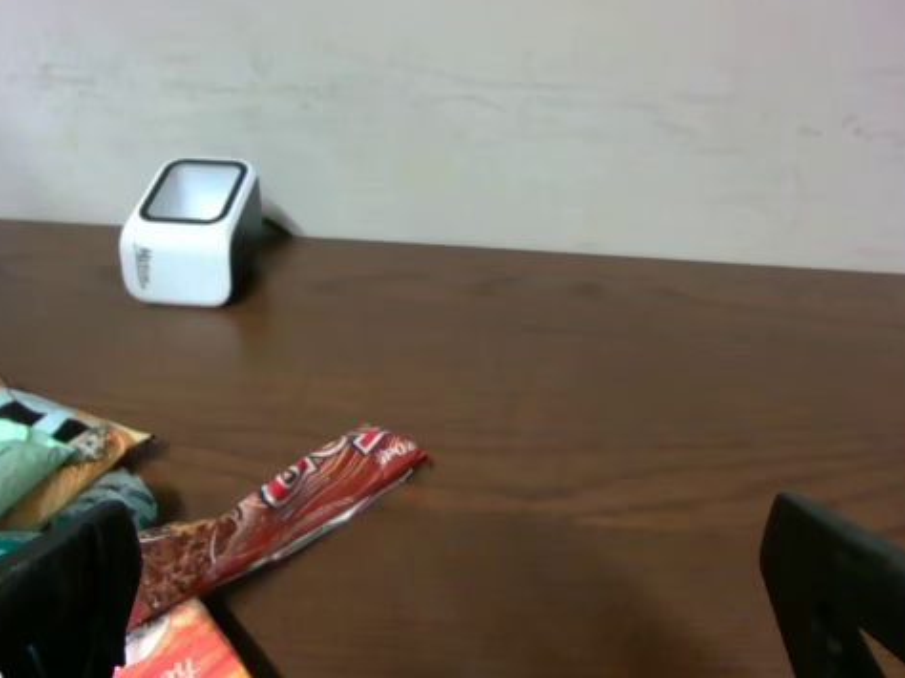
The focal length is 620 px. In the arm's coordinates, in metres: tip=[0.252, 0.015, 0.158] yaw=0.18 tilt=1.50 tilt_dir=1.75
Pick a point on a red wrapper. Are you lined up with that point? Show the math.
Red wrapper: at (201, 552)
Where the gripper would land if it went straight down: below the image
Error right in the image ≈ -0.096 m
Error up in the image ≈ 0.108 m
Image right, in the arm's axes = (cos(yaw), sin(yaw)) = (cos(0.18), sin(0.18)) = (0.984, 0.179)
Image up, in the arm's axes = (-sin(yaw), cos(yaw)) = (-0.179, 0.984)
Move = error right × image right + error up × image up = -0.096 × (0.984, 0.179) + 0.108 × (-0.179, 0.984) = (-0.114, 0.089) m
Goal = tip + move = (0.252, 0.015) + (-0.114, 0.089) = (0.138, 0.104) m
Distance to move = √((-0.114)² + 0.089²) = 0.145 m
Lined up (within 0.02 m)? 0.145 ≥ 0.02, so no
